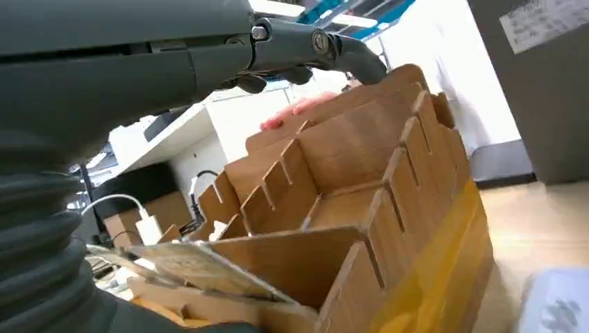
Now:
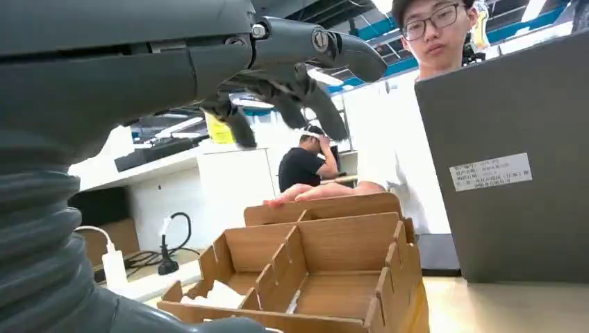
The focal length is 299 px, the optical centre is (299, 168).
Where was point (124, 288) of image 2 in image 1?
hidden
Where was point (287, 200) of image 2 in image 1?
[285, 117]
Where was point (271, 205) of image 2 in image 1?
[269, 127]
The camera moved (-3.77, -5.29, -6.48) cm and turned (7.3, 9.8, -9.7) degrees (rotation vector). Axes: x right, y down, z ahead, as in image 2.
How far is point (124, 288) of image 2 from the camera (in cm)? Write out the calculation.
Same point in image 1: hidden, so can't triangulate
Depth by eye ≈ 48.1 cm
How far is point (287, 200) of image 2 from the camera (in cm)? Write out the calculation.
Same point in image 1: (285, 117)
Lens distortion: small
Without the rotation = (285, 117) rotated by (-7.3, -9.8, 9.7) degrees = (239, 149)
Disparity in y = 149 - 200 = -51 px
Pixels from centre = 149 - 168 = -19 px
Depth = (focal length · move down - pixels from centre · move ahead) / disparity = (299 · (-5.29) - (-19) · (-6.48)) / (-51) = (-1581.71 - 123.12) / (-51) = -1704.83 / (-51) = 33.4 cm
